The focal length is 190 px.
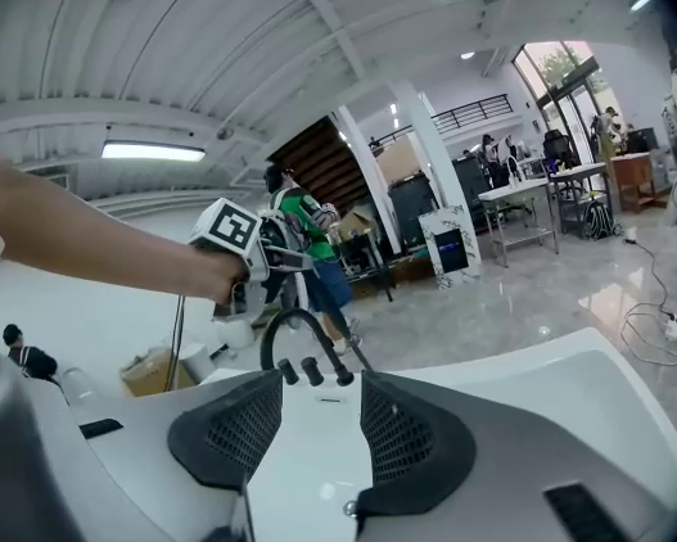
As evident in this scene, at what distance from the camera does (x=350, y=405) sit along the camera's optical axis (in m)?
0.474

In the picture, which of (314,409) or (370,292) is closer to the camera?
(314,409)

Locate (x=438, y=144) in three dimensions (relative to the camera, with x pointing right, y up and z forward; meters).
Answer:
(1.206, 1.494, 1.986)

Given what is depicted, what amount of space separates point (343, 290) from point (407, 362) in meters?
0.695

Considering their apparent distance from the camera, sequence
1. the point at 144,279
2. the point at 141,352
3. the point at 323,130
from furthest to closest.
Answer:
the point at 323,130 → the point at 141,352 → the point at 144,279

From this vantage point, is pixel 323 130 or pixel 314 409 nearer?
pixel 314 409

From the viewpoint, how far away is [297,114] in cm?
232.8

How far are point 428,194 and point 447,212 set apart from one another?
0.755 meters

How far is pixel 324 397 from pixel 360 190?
4304 mm

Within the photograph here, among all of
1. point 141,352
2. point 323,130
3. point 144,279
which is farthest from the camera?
point 323,130

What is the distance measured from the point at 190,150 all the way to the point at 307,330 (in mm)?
2632

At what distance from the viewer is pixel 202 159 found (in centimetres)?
234.7

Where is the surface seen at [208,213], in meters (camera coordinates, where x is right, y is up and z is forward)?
(-0.169, 0.078, 0.219)

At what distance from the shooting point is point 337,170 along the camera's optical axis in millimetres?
3731

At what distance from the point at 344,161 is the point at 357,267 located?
7.203ft

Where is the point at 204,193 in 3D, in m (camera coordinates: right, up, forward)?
(-2.238, 1.359, 2.752)

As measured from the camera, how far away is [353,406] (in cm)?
46.7

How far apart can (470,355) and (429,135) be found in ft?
7.677

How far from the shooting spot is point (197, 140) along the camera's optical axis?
1.914 meters

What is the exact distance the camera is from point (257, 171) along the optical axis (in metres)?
3.444

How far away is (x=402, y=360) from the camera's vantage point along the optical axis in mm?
1309

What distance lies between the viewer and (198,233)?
0.670ft

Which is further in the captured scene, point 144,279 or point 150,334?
point 150,334
